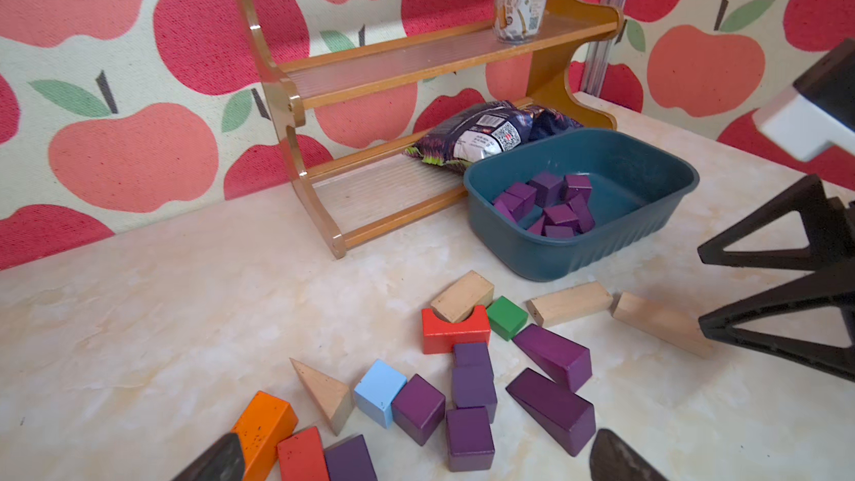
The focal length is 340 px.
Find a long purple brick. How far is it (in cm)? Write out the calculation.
Location: (563, 413)
Edges: (538, 424), (569, 392)
Apparent span = √((569 - 538)² + (424 - 392)²) = 45 px
True span ≈ 3.2 cm
Distance = focal length · true span / apparent span = 340 · 3.2 / 45 = 24.2 cm
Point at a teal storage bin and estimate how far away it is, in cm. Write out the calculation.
Location: (641, 178)
Edges: (476, 234), (683, 160)
Apparent span = √((683 - 476)² + (234 - 160)²) = 220 px
True span ≈ 25.1 cm
Distance = focal length · true span / apparent span = 340 · 25.1 / 220 = 38.8 cm
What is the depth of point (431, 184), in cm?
50.9
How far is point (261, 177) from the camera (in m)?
0.557
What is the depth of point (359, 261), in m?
0.403
